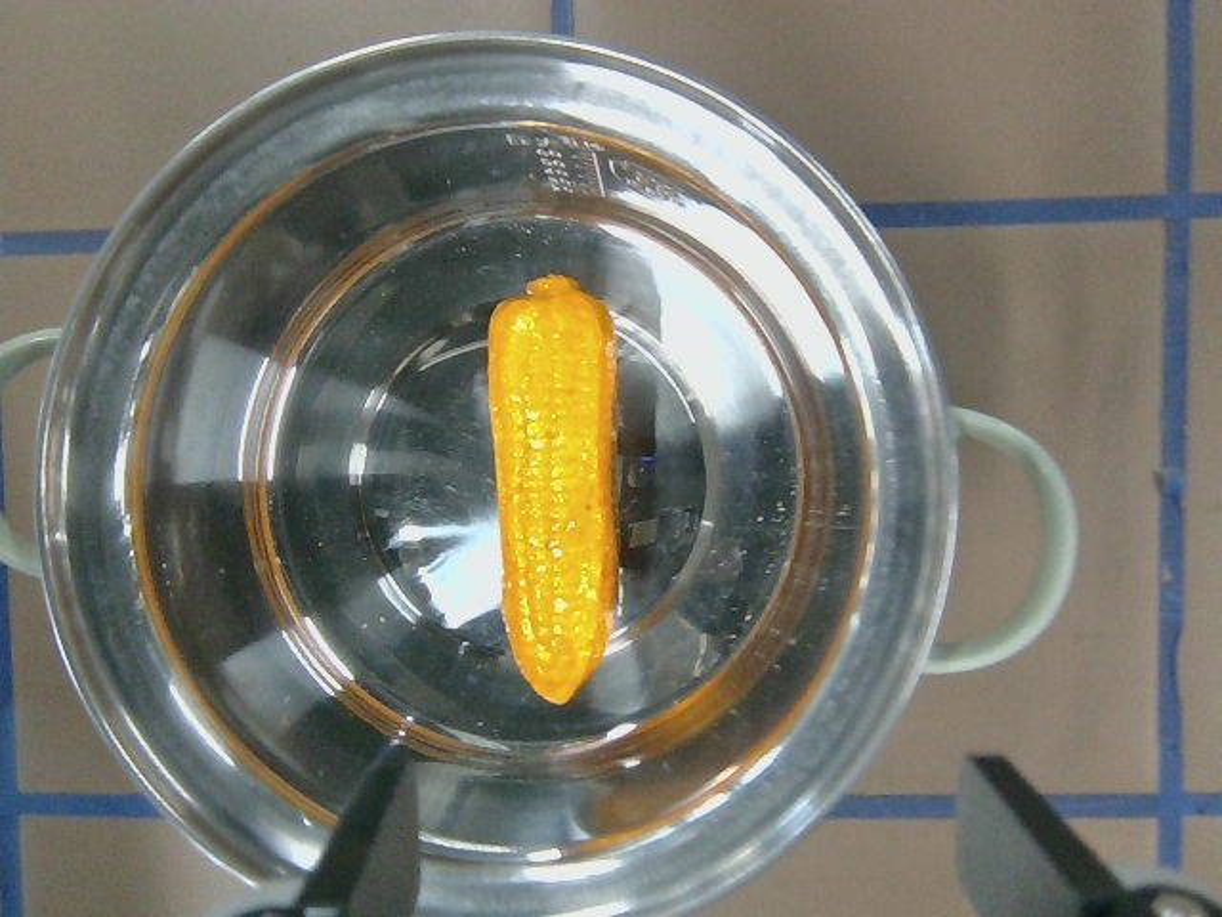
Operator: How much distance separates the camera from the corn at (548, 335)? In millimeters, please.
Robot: ~273 mm.
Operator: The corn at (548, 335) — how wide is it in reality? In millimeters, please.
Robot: ~36 mm.
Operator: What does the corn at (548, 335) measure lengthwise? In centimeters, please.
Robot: ~13.7 cm.
